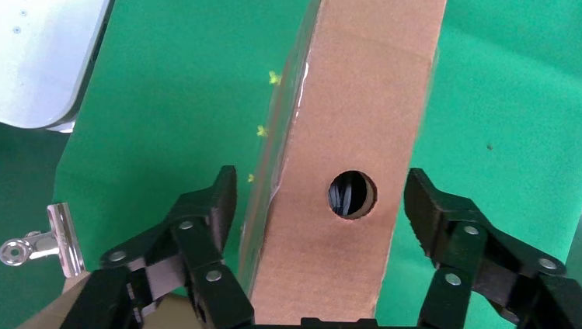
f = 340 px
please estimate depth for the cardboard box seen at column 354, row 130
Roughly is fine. 5 inches
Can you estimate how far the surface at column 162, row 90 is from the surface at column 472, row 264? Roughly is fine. 13 inches
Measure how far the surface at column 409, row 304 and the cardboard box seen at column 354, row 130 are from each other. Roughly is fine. 12 inches
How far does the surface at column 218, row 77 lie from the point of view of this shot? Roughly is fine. 14 inches
